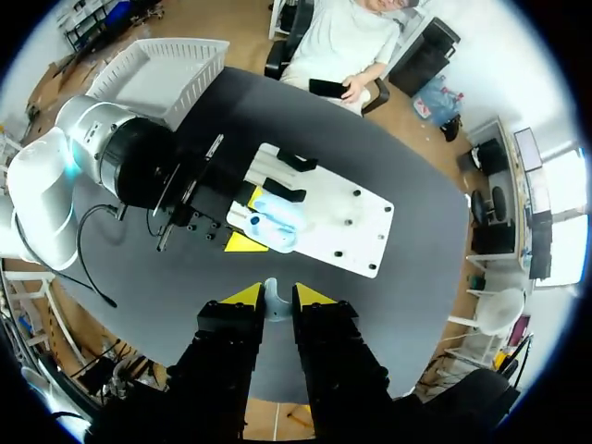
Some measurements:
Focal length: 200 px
<question>Now find how far point 314,183 is from the case at pixel 277,215. Use metres.</question>
<answer>0.198 m</answer>
<question>Roughly how far is point 140,223 from point 378,191 in the actual scene, in metres?</question>
<answer>~0.475 m</answer>
<question>camera distance: the case at pixel 277,215 less than point 378,191? Write 1 for yes and 0 for no.</question>
<answer>1</answer>
<question>Let me know the depth of point 432,318. Use metres.</question>
<answer>0.365 m.</answer>
<question>Give me the difference in range between point 425,305 and point 140,223, the first being farther. Use metres.</question>
<answer>0.077 m.</answer>
<question>Which is farther out, point 446,142 or point 290,86?</question>
<answer>Point 446,142.</answer>
